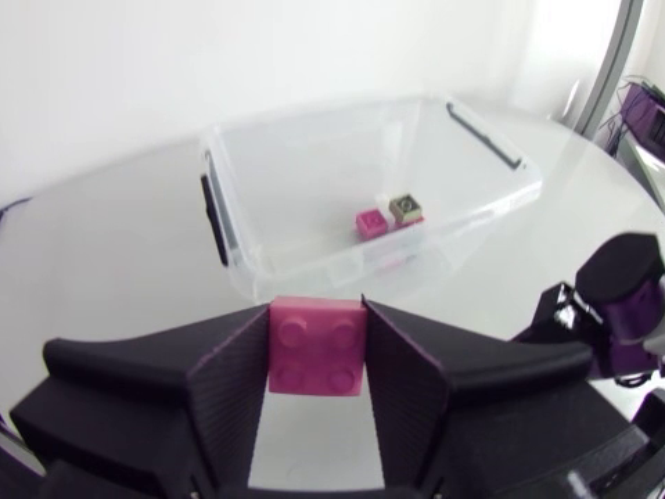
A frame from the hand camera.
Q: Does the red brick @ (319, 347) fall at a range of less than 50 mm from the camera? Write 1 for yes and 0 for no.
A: 0
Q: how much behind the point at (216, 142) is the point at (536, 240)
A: Roughly 170 mm farther from the camera.
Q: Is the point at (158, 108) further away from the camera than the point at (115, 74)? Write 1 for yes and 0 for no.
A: 1
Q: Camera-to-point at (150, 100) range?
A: Roughly 445 mm from the viewpoint.
